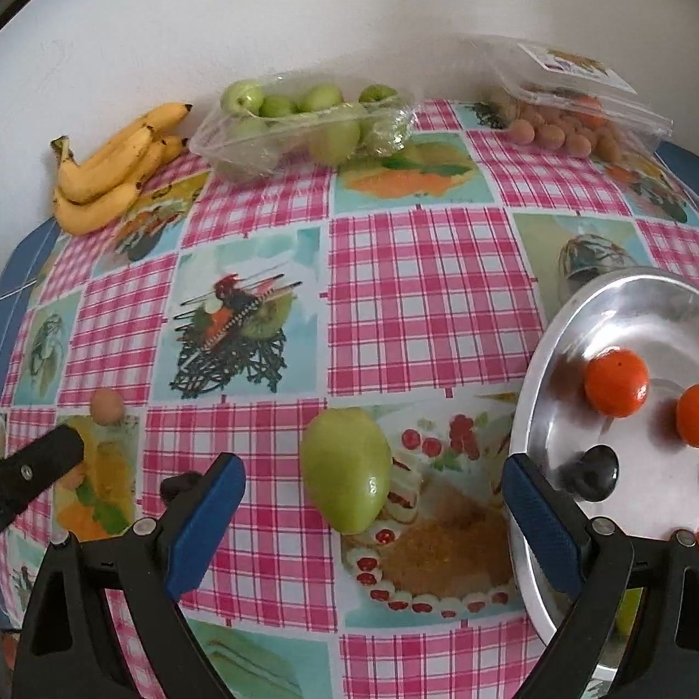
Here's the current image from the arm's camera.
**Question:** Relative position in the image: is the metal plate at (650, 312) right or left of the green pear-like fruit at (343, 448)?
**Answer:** right

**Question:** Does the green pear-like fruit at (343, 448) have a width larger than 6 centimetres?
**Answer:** no

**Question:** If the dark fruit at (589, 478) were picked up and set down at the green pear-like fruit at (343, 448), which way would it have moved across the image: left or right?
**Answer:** left

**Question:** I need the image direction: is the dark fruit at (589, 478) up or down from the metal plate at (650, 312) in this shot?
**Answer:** down

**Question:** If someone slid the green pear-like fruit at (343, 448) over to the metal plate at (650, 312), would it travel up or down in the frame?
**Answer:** up

